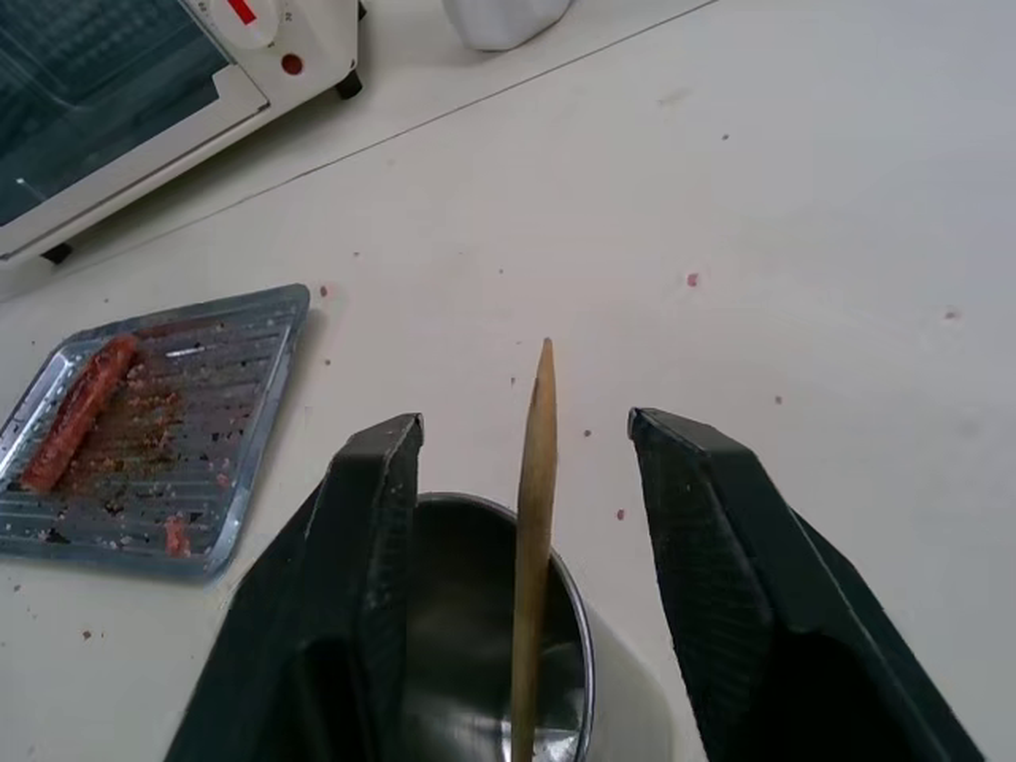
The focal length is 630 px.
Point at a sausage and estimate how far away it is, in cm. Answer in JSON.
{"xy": [89, 396], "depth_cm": 33.8}
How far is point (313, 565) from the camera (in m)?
0.065
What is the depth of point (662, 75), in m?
0.290
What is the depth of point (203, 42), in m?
0.388
